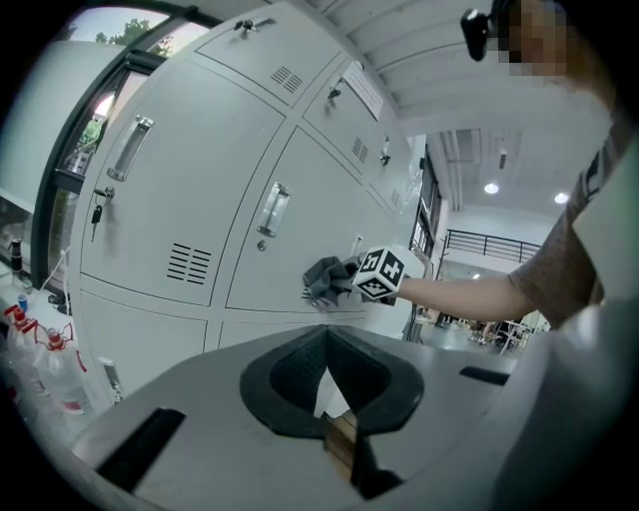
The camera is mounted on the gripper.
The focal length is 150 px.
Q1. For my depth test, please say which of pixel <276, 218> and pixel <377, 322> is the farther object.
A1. Pixel <377, 322>.

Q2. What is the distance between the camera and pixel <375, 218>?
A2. 53.1 cm.

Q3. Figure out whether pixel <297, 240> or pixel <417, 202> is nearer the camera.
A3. Pixel <297, 240>.

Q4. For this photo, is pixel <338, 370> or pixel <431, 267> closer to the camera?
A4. Pixel <338, 370>.

